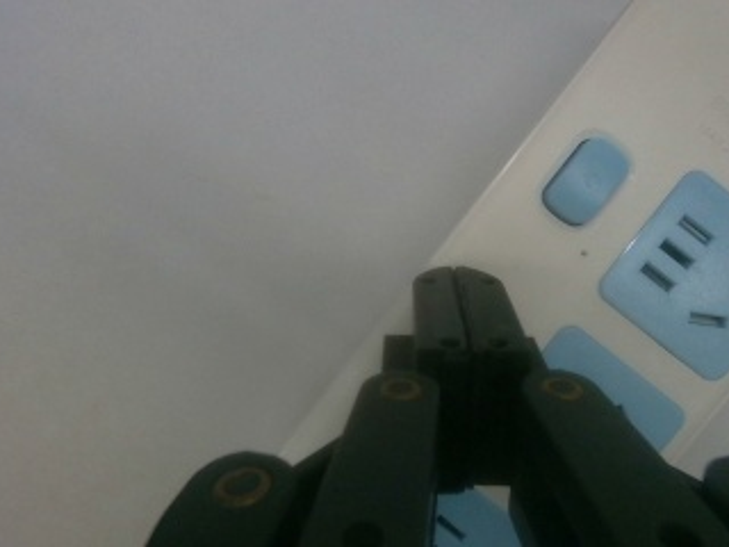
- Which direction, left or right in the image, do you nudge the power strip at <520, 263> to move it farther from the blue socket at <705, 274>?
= left
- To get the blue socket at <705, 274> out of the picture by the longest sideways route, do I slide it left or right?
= left
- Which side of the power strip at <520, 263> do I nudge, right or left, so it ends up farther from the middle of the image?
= left
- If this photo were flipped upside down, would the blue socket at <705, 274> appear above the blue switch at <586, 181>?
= yes
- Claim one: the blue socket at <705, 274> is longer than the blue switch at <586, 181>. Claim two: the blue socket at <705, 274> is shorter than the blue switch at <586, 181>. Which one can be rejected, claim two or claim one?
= claim two
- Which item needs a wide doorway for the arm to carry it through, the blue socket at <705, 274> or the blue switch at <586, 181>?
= the blue socket
